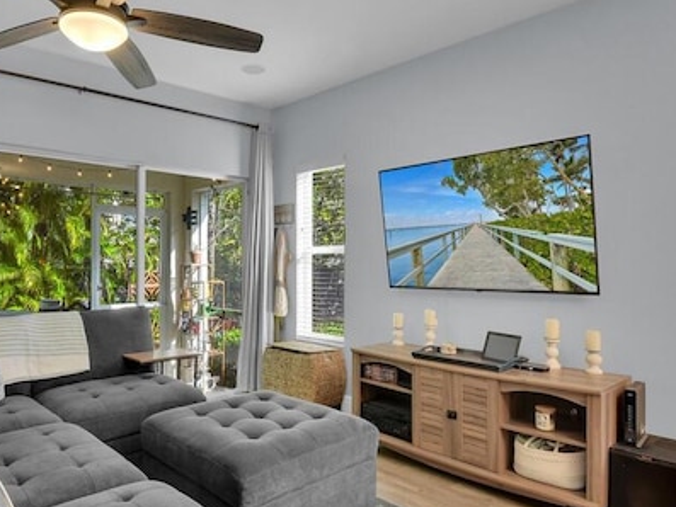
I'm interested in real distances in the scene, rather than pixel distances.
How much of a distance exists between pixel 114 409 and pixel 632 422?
2.52 meters

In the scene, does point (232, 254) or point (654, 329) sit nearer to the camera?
point (654, 329)

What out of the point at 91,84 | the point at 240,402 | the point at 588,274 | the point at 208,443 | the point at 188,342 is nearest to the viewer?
the point at 208,443

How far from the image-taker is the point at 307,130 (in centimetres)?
461

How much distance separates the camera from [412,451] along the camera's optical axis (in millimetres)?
3172

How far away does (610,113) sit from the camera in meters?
2.98

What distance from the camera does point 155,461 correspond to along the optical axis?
222 centimetres

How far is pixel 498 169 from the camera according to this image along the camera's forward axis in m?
3.31

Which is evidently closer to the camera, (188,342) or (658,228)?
(658,228)

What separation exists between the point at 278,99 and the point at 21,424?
11.1 ft

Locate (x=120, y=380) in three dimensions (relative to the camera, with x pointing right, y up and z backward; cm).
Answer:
(-136, -79, -308)

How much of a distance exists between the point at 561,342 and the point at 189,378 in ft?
9.94

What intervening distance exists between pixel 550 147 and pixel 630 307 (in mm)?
959

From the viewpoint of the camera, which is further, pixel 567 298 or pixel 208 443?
pixel 567 298

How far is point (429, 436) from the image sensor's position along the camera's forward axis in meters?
3.12

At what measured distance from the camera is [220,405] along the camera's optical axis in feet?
8.12

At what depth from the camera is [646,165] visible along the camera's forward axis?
288 centimetres

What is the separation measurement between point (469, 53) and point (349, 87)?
1052 millimetres

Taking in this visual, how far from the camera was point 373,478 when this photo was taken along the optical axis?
2324 millimetres

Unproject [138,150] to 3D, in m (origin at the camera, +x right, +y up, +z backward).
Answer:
(-1.60, 0.82, -3.99)

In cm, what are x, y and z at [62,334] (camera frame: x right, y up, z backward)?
(-173, -51, -305)

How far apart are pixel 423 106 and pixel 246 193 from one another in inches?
72.2

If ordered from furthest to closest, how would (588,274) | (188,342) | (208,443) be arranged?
1. (188,342)
2. (588,274)
3. (208,443)
